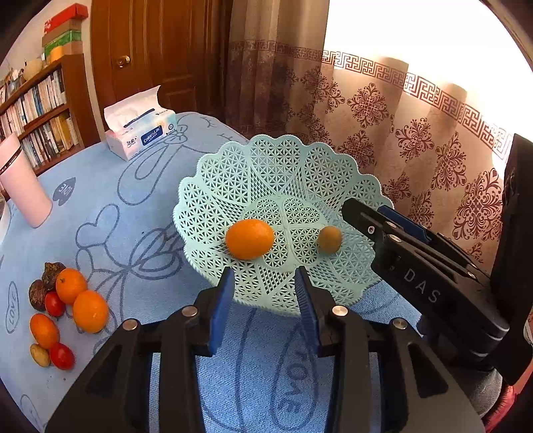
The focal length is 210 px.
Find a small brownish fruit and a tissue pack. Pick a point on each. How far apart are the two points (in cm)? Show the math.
Small brownish fruit: pixel (330, 238), depth: about 19.2 cm
Tissue pack: pixel (137, 121), depth: about 28.6 cm
Offset in the image plane: about 35.2 cm
Depth offset = 28.6 - 19.2 = 9.4 cm
Distance = sqrt(offset in the image plane^2 + depth offset^2) = sqrt(35.2^2 + 9.4^2) = 36.4 cm
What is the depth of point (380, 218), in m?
0.121
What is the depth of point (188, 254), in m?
0.135
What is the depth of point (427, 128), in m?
0.326
